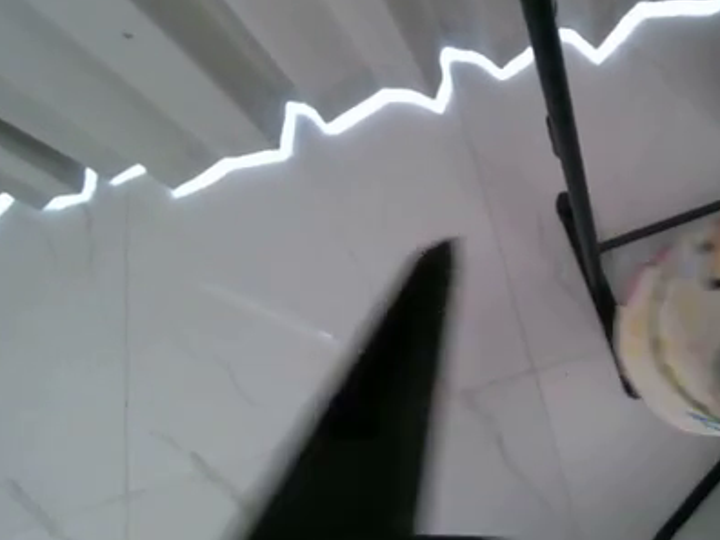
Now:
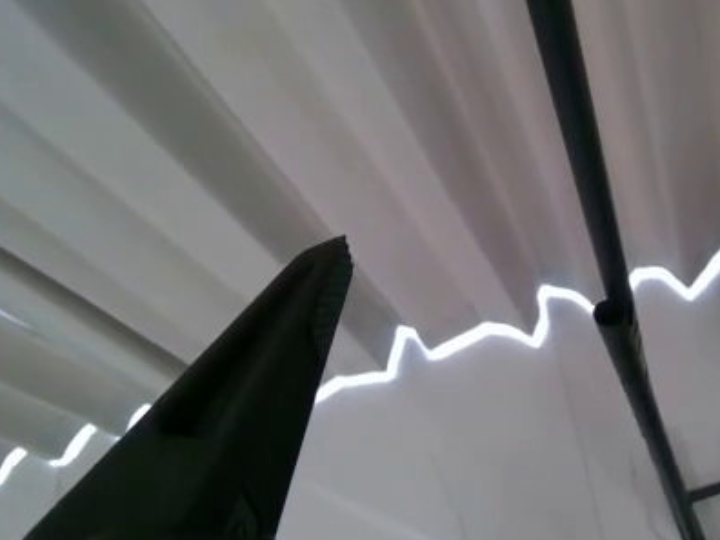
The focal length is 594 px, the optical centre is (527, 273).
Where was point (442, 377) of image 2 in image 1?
[341, 151]
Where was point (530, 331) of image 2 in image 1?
[432, 96]
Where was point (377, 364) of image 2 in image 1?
[268, 142]
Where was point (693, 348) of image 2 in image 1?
[601, 112]
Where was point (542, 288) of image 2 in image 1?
[445, 50]
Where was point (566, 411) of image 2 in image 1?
[474, 178]
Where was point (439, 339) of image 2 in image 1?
[336, 110]
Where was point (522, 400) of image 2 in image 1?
[429, 170]
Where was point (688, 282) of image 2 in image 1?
[596, 45]
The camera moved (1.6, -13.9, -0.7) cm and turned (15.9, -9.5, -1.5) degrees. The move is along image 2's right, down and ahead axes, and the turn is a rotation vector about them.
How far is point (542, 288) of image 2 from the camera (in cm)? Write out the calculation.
In image 1: (445, 50)
Lens distortion: small
Without the rotation = (445, 50) rotated by (-15.9, 9.5, 1.5) degrees = (550, 225)
Parallax in y = 225 - 288 = -63 px
Pixels from centre = 225 - 273 = -48 px
Depth = (focal length * move down - pixels from centre * move ahead) / parallax = (594 * (-13.9) - (-48) * (-0.7)) / (-63) = (-8256.6 - 33.6) / (-63) = -8290.2 / (-63) = 131.6 cm
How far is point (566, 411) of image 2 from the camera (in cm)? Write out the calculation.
In image 1: (474, 178)
Lens distortion: small
Without the rotation = (474, 178) rotated by (-15.9, 9.5, 1.5) degrees = (574, 344)
Parallax in y = 344 - 411 = -67 px
Pixels from centre = 344 - 273 = 71 px
Depth = (focal length * move down - pixels from centre * move ahead) / parallax = (594 * (-13.9) - 71 * (-0.7)) / (-67) = (-8256.6 - (-49.7)) / (-67) = -8206.9 / (-67) = 122.5 cm
